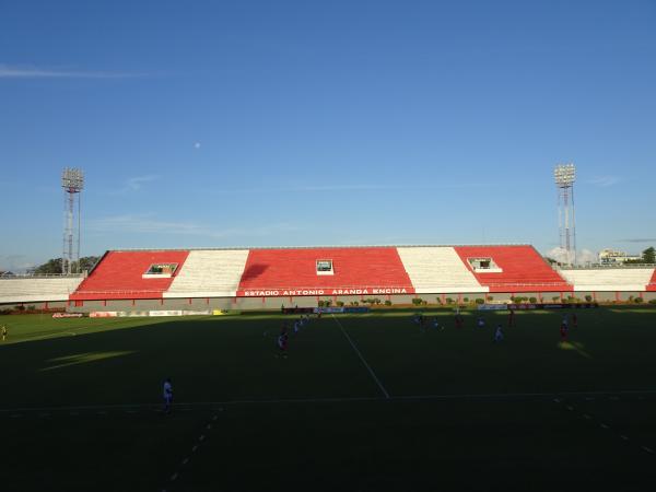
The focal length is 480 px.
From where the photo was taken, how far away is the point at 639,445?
49.0 ft

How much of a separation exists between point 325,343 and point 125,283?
53.9m

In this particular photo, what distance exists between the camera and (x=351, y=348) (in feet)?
114

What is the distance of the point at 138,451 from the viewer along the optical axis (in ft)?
49.8

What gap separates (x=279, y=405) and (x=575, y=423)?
11.3m

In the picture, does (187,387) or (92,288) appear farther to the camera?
(92,288)

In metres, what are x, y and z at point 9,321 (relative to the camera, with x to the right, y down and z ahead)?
(-40.72, 9.71, 60.78)

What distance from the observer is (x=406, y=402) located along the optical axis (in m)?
20.0

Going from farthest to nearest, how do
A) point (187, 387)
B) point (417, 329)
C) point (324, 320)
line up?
point (324, 320) > point (417, 329) > point (187, 387)

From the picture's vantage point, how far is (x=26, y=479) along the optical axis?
13133 millimetres

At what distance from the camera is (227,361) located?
30.0 meters

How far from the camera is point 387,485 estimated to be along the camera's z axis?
1240cm

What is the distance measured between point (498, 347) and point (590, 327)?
16.6m

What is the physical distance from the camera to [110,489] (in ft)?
40.9

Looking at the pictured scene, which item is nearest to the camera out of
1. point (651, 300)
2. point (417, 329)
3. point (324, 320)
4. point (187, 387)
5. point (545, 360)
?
point (187, 387)

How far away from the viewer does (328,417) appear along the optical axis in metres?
18.2

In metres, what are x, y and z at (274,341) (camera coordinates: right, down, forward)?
(-4.29, 7.74, 38.47)

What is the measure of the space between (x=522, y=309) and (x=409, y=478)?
59.6 metres

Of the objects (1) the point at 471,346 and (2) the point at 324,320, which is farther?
(2) the point at 324,320

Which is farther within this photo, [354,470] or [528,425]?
[528,425]

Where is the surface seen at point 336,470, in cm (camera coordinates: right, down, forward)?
(23, 631, 1336)

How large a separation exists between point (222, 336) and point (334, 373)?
1920cm

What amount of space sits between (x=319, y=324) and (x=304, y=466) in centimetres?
3920
